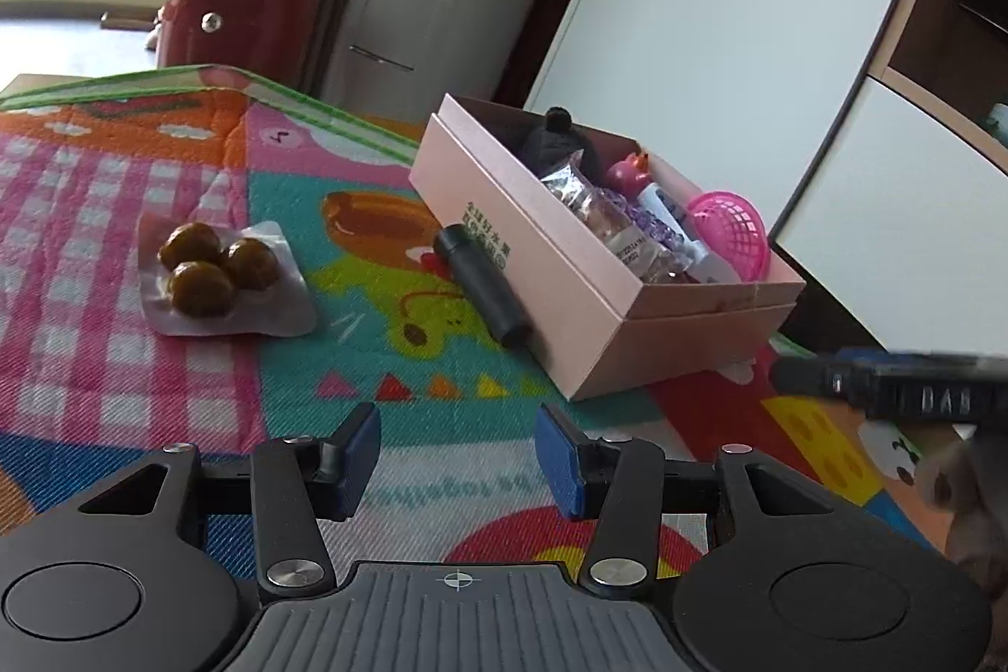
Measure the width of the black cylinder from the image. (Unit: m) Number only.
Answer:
0.022
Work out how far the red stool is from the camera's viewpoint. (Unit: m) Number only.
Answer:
0.718
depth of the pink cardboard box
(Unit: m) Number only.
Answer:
0.257
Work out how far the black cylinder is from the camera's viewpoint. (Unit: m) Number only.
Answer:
0.276
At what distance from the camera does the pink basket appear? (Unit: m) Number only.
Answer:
0.348
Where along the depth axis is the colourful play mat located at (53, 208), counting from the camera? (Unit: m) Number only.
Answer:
0.214
